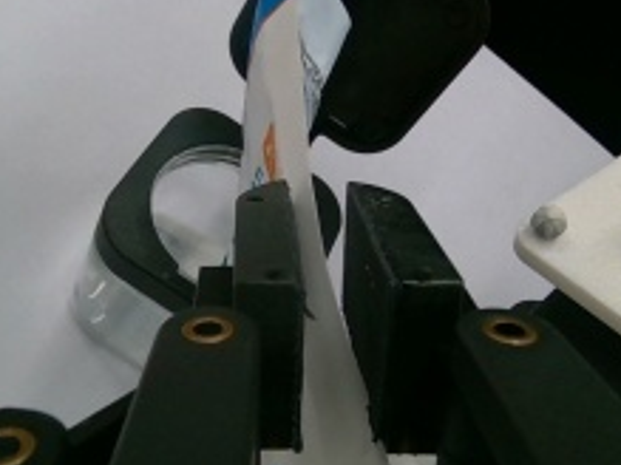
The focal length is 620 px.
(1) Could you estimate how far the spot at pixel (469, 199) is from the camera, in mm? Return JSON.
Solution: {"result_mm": 394}
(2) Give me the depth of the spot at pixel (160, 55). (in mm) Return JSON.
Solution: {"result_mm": 337}
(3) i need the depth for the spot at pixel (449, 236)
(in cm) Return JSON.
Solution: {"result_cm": 37.1}
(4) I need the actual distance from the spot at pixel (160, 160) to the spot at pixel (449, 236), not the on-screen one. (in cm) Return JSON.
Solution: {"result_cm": 21.2}
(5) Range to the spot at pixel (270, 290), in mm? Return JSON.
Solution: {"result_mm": 79}
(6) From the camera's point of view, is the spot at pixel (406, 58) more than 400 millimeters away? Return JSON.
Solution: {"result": false}
